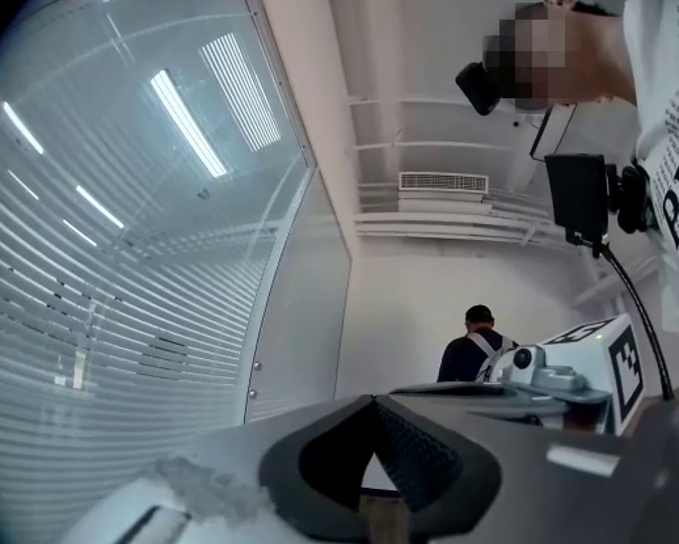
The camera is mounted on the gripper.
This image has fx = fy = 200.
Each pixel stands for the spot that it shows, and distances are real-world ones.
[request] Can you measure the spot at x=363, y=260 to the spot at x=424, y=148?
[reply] 135.7 cm
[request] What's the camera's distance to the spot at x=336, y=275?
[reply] 170.0 cm
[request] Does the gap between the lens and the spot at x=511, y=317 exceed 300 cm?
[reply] no
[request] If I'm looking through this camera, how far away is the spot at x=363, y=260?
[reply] 223.7 cm
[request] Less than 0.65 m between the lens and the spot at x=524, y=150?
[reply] no
